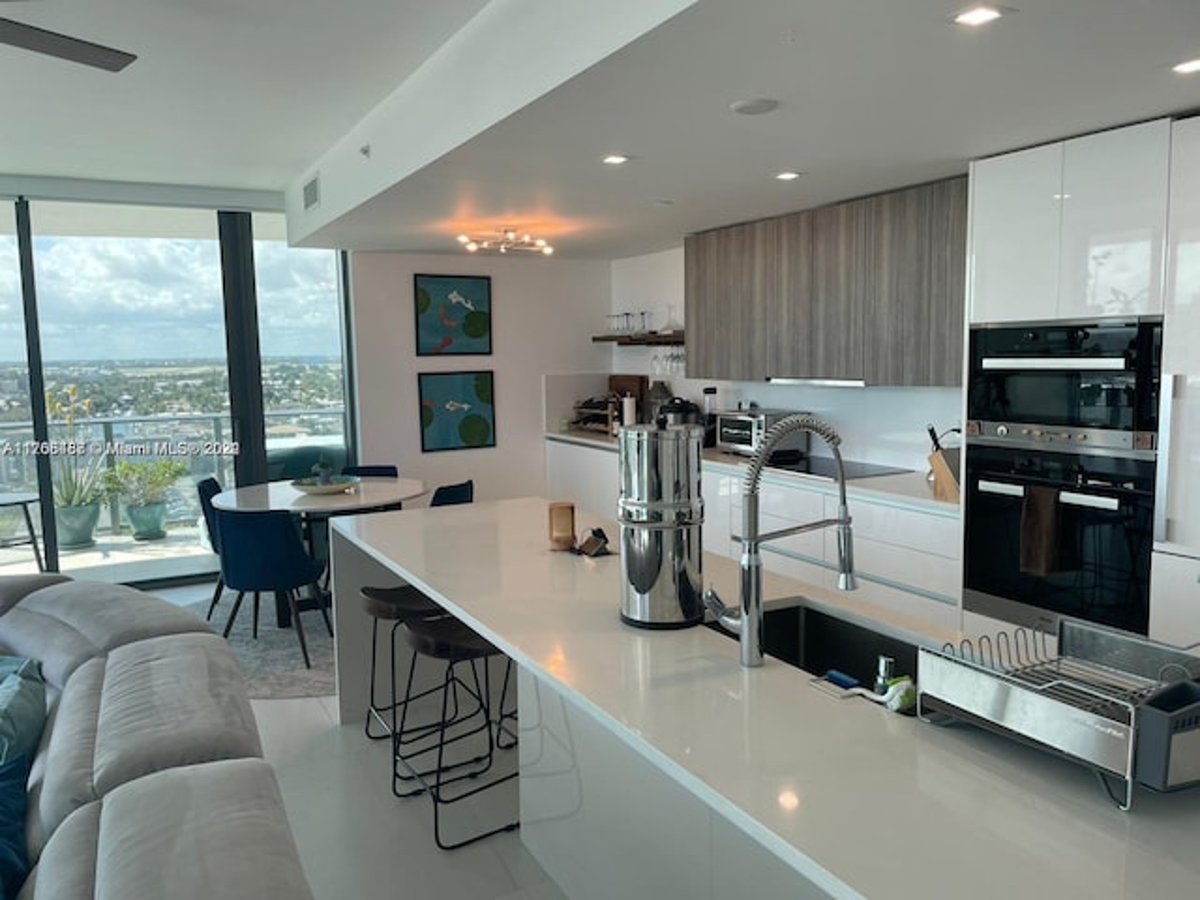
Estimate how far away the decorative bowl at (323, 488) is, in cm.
502.7
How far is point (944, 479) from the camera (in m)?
4.055
